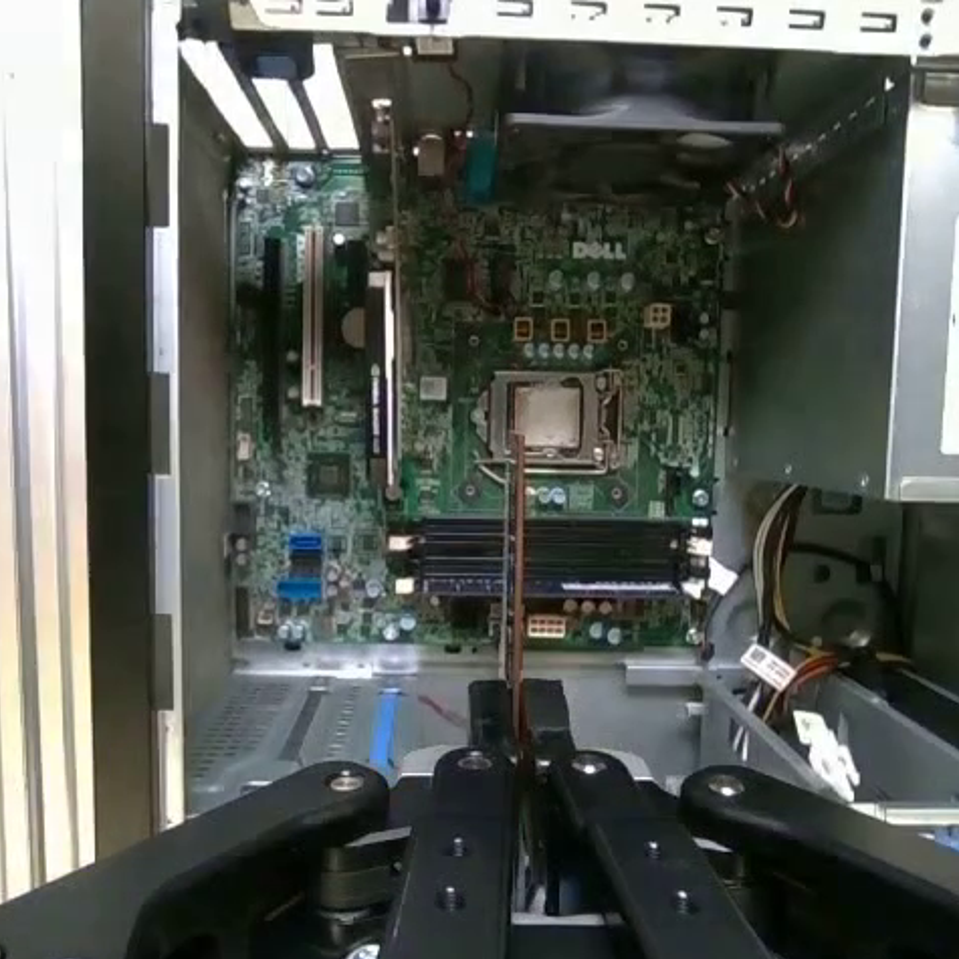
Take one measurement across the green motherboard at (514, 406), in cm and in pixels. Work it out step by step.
Real size ≈ 24.5 cm
Edge pixels: (233, 402), (716, 410)
Size in the image = √((716 − 233)² + (410 − 402)²) = 483 px
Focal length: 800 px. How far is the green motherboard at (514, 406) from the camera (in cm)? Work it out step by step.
Depth = focal length × real size ÷ size in the image = 800 × 24.5 ÷ 483 = 40.6 cm
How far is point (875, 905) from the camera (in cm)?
8.8
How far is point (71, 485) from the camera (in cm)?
41.7
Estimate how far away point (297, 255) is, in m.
0.395
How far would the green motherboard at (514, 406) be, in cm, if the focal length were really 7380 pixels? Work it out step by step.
Depth = focal length × real size ÷ size in the image = 7380 × 24.5 ÷ 483 = 374.3 cm
